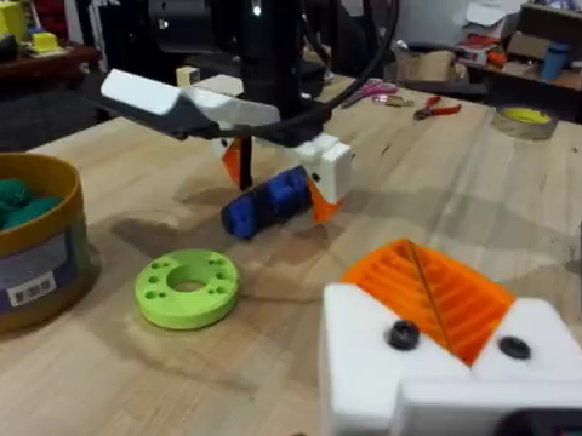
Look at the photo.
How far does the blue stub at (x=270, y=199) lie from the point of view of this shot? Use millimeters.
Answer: 480 mm.
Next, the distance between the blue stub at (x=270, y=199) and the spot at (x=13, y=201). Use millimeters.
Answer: 235 mm.
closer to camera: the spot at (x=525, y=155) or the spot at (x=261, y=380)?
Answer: The spot at (x=261, y=380).
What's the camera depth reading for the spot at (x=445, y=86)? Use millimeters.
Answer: 1165 mm.
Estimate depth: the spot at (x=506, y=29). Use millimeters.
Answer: 1971 mm.
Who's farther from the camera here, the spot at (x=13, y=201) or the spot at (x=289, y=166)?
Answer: The spot at (x=289, y=166).
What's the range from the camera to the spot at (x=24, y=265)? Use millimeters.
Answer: 322 mm.
